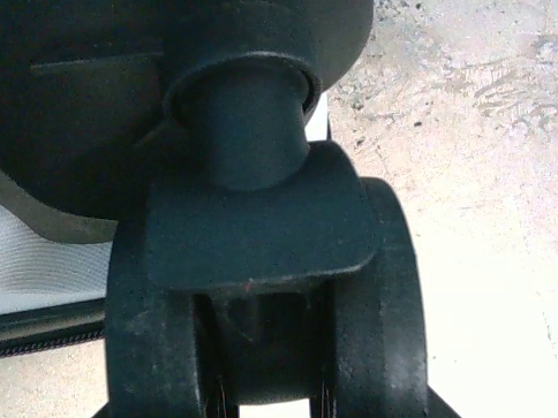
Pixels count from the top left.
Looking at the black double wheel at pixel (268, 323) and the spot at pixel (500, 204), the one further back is the spot at pixel (500, 204).
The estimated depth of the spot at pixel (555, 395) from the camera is 26 cm.
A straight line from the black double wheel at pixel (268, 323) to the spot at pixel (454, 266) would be 24 cm long.
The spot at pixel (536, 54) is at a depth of 34 cm.
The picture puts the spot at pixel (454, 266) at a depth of 28 cm.
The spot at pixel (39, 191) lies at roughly 9 cm from the camera.
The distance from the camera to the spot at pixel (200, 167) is 7 cm.
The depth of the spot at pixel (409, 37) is 32 cm.
